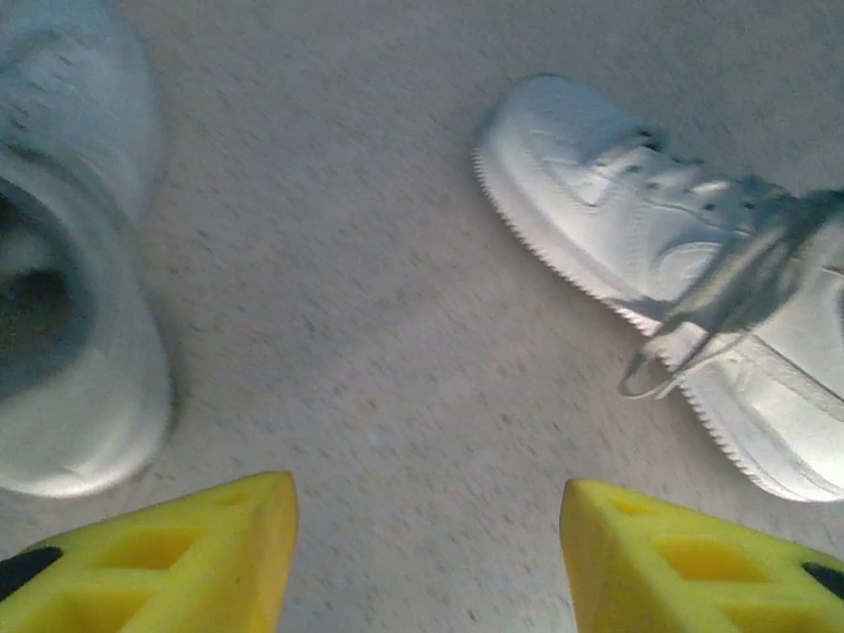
Sideways move to line up with the shoe at x=722, y=267, please. Use centimetres. Reply in plain English. I'd say 13 centimetres right.
How much further along its pointing direction must the tool tip go to reach the level of the shoe at x=722, y=267 (centimetres)? Reply in plain English. Close to 14 centimetres.
